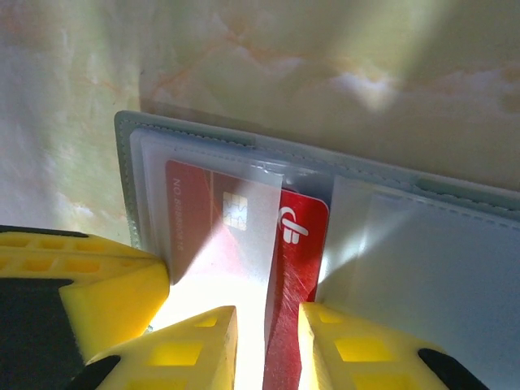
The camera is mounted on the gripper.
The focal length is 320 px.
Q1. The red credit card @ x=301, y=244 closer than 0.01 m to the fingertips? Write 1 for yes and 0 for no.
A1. 0

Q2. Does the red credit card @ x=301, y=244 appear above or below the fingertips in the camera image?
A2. above

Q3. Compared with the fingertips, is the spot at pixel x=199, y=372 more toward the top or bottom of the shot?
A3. bottom

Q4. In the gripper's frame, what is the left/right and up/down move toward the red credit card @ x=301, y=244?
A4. right 0.009 m; up 0.021 m

